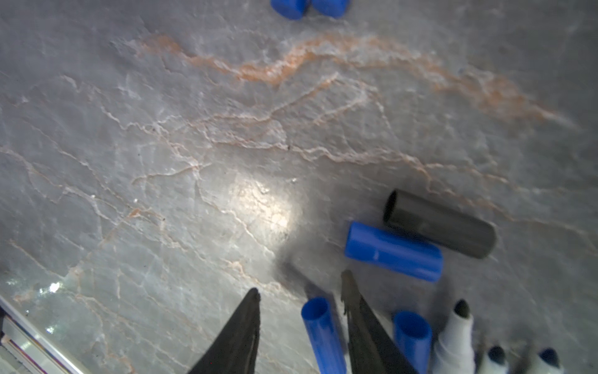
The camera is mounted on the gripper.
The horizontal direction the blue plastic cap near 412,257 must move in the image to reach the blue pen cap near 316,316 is left.
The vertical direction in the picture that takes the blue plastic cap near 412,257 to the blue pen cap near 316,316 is down.
